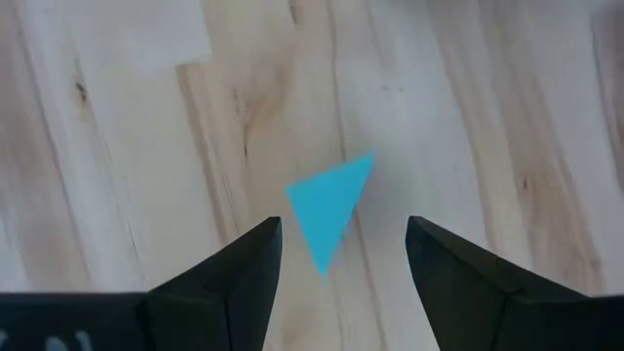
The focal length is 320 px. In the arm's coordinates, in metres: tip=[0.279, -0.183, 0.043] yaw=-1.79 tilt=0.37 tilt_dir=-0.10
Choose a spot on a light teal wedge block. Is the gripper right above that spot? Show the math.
Light teal wedge block: pixel (330, 209)
Spot straight below the gripper: (343, 213)
Offset right in the image ≈ -0.007 m
Offset up in the image ≈ 0.003 m
Image right, in the arm's axes = (cos(yaw), sin(yaw)) = (cos(-1.79), sin(-1.79)) = (-0.217, -0.976)
Image up, in the arm's axes = (-sin(yaw), cos(yaw)) = (0.976, -0.217)
Move = offset right · image right + offset up · image up = -0.007 · (-0.217, -0.976) + 0.003 · (0.976, -0.217) = (0.004, 0.006) m
Goal = tip + move = (0.279, -0.183) + (0.004, 0.006) = (0.283, -0.177) m
Distance to move = √(0.004² + 0.006²) = 0.007 m
Lined up (within 0.02 m)? 0.007 < 0.02, so yes
